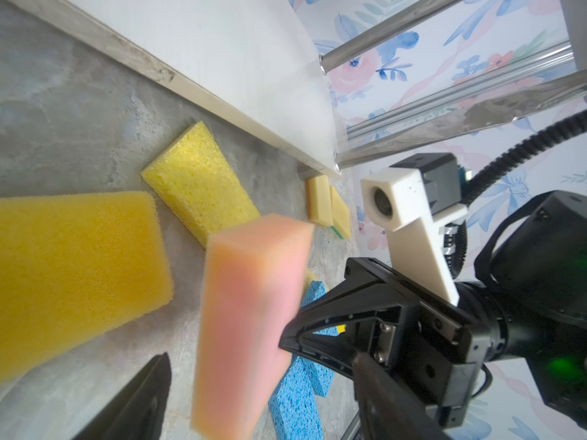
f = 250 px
Wrist image vertical direction from the gripper's centerline for the orange-backed sponge at (36, 272):
up
the blue sponge at (293, 405) L/R of the fingertips:
right
L/R of the pale yellow sponge at (190, 176) w.r.t. gripper:
left
hand lateral shift for the orange-backed sponge at (36, 272):
left: 10.0 cm
EE vertical move in image to aim at the pale yellow sponge at (190, 176):
up
